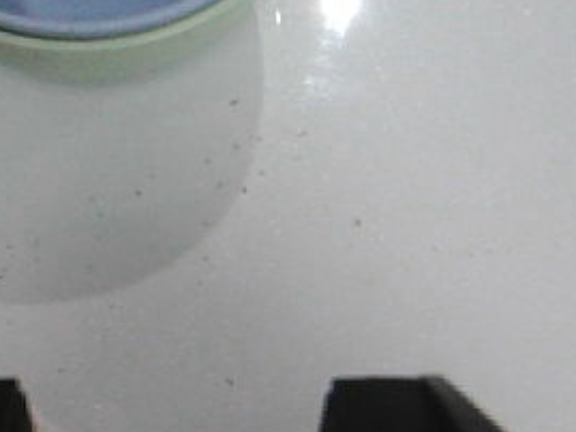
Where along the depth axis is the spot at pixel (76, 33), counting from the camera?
Approx. 0.262 m
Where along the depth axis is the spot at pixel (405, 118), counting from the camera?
Approx. 0.334 m
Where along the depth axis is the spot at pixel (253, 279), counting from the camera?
Approx. 0.310 m
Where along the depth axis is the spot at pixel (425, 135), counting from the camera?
Approx. 0.333 m
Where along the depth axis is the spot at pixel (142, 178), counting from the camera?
Approx. 0.317 m
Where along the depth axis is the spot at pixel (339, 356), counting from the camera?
Approx. 0.305 m
